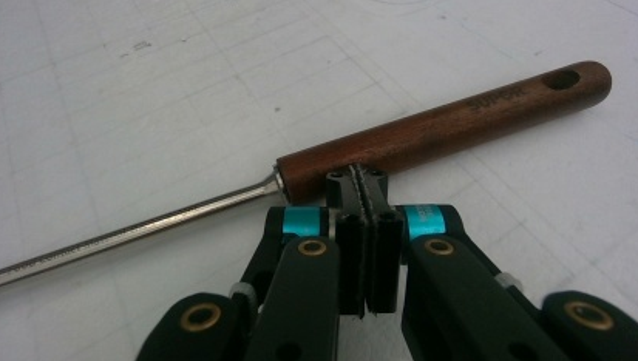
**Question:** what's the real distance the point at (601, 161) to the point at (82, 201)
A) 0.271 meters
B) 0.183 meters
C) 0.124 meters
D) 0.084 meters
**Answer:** B

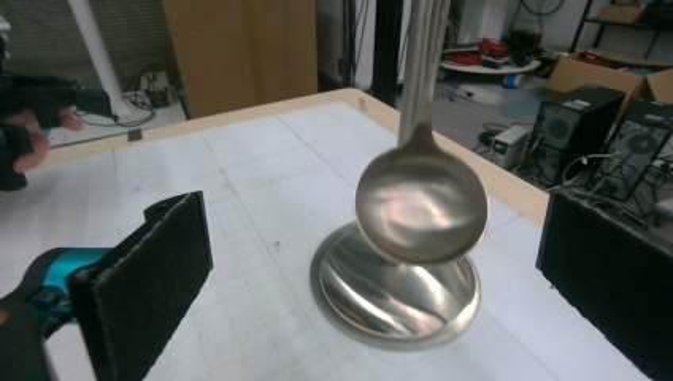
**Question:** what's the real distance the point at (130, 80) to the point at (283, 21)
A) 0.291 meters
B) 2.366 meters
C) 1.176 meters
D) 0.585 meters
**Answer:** C

